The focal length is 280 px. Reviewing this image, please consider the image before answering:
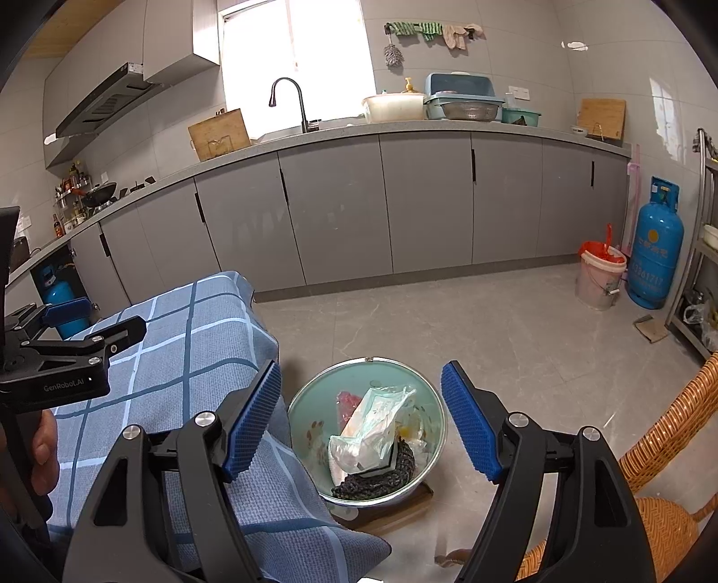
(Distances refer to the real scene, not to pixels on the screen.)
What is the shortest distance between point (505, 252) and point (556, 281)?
33.6 centimetres

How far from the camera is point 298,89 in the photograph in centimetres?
116.3

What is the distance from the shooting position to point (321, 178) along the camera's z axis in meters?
1.07

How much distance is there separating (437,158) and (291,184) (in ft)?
2.05

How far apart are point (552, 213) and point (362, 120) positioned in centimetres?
118.8

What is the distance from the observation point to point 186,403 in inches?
9.89

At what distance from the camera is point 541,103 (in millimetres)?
1264

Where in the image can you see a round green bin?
[309,404]

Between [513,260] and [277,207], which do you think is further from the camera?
[513,260]

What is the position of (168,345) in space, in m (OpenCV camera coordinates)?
(-0.295, 0.078, 0.351)

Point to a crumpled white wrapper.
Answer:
(372,426)

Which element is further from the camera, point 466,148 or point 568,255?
point 568,255

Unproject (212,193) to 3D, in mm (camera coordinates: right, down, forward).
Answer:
(-664, -461, 1065)

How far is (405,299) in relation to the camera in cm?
125.1

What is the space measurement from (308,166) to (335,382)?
933mm

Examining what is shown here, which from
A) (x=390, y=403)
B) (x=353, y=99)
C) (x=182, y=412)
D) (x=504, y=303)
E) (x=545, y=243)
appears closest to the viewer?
(x=182, y=412)

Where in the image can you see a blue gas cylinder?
[655, 246]

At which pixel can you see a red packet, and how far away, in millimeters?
[347,402], 417 millimeters

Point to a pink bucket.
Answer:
[599,277]

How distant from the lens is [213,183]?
3.420 ft

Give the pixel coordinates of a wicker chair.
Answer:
[664, 449]

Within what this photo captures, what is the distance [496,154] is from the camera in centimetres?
101.0

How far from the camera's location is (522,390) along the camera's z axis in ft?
2.41
